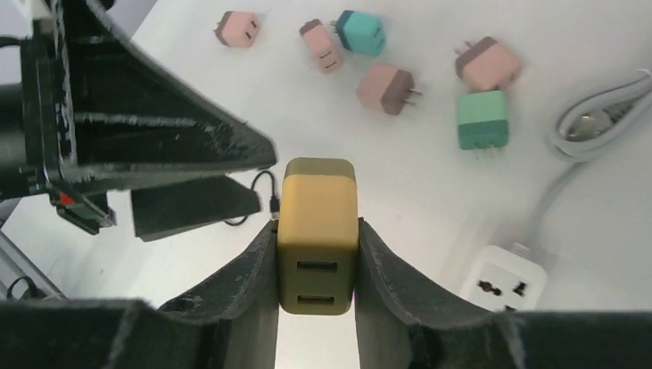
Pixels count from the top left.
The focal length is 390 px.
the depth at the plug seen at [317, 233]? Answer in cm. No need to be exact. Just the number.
12
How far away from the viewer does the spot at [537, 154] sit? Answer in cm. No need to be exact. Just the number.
33
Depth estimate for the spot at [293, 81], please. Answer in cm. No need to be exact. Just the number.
46
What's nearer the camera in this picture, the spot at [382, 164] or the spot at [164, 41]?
spot at [382, 164]
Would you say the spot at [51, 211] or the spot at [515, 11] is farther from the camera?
spot at [51, 211]
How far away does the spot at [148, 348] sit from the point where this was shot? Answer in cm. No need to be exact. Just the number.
3
